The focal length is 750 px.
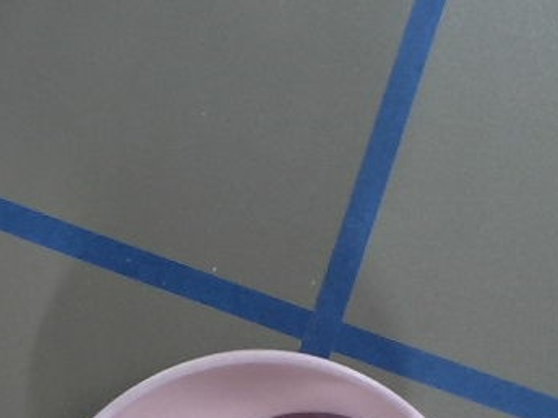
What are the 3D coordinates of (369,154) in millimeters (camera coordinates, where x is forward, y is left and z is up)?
(250, -30, 18)

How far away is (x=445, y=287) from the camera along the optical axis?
25.2 centimetres

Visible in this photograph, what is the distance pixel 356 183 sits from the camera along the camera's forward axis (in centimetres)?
25.0

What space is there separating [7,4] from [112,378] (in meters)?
0.129

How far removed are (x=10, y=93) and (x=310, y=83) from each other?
10.0 centimetres

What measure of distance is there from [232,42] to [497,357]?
5.32 inches

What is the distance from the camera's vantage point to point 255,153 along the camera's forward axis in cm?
25.0

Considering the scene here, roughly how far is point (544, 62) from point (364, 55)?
0.060 m

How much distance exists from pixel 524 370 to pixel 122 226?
14.0cm

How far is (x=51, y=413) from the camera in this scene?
0.249 metres

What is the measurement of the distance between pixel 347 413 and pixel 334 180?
0.074 meters

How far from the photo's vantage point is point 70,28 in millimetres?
246

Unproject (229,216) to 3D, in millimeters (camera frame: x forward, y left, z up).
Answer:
(249, 16, -2)

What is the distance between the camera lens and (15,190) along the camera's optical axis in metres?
0.247

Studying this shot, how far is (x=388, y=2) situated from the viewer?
25.0 cm

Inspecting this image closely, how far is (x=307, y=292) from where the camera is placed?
25.1 cm

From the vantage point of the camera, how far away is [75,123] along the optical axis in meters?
0.247

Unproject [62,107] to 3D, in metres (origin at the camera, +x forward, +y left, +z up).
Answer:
(0.247, 0.072, 0.034)
